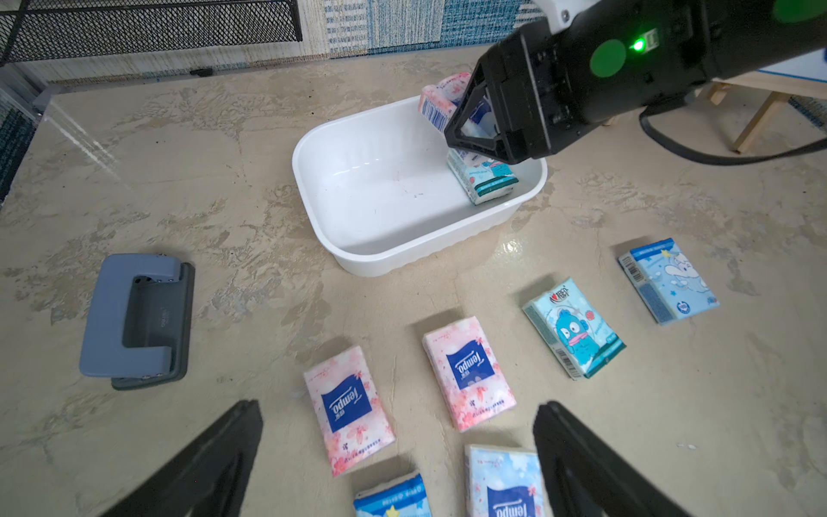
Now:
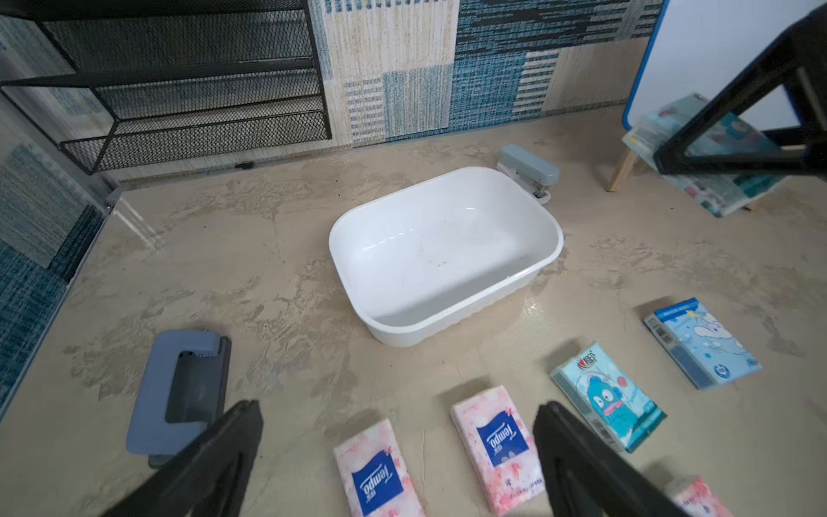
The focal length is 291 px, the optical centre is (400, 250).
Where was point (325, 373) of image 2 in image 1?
[296, 302]
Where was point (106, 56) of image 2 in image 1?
out of view
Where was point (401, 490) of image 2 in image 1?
[369, 409]
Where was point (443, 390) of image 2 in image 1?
[416, 319]
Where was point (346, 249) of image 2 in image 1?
[314, 172]
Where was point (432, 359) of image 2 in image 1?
[407, 291]
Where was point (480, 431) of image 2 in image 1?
[449, 357]
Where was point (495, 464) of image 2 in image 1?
[461, 387]
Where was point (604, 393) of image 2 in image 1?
[571, 325]
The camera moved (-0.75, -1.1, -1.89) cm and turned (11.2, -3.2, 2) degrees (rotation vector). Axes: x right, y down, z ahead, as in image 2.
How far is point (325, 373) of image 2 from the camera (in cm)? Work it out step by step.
In image 1: (296, 302)
Lens distortion: small
Without the rotation = (296, 302) rotated by (-11.2, 3.2, -2) degrees = (312, 366)
Disparity in x = 312 − 325 = -13 px
Pixels from centre = 312 − 400 = -88 px
Depth = (focal length × move right − pixels from centre × move ahead) / disparity = (291 × (-0.75) − (-88) × (-1.89)) / (-13) = (-218.25 − 166.32) / (-13) = -384.57 / (-13) = 29.6 cm
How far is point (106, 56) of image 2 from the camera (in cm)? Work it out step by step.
In image 1: out of view, so can't triangulate
Depth by eye ≈ 39.8 cm
